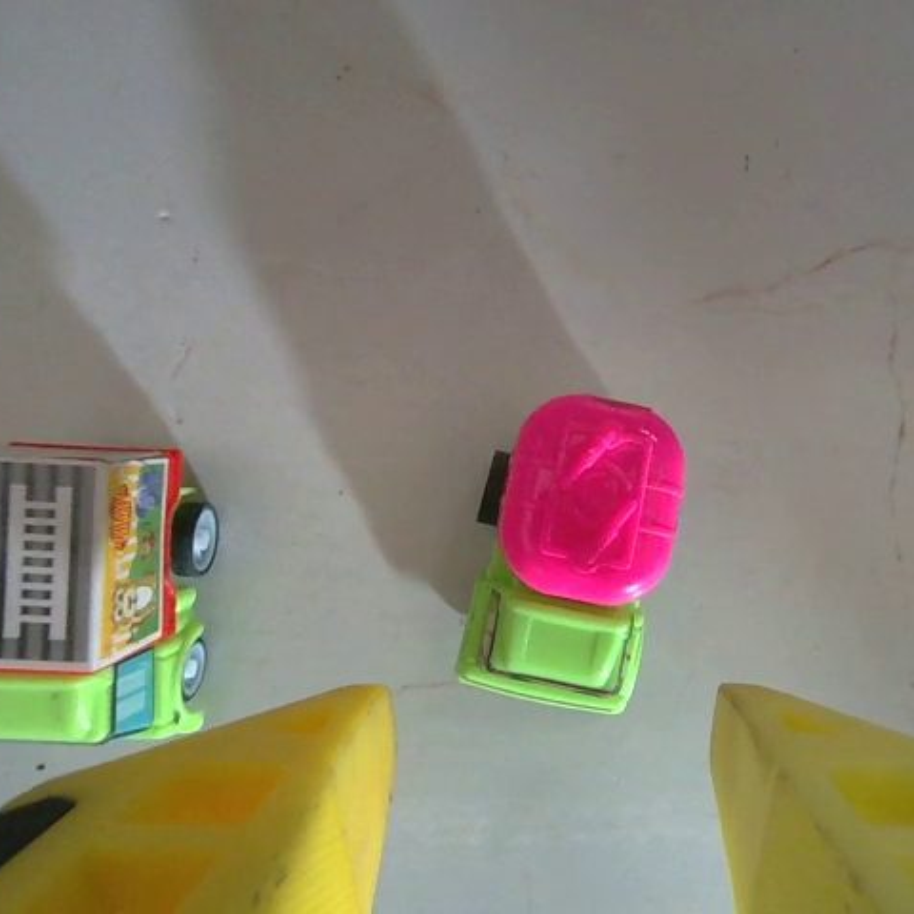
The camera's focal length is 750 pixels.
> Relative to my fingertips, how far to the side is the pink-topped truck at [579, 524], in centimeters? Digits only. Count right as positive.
0.3
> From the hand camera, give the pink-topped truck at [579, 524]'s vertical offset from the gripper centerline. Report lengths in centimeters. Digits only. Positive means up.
1.8
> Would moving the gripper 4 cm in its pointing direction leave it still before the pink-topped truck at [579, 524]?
No
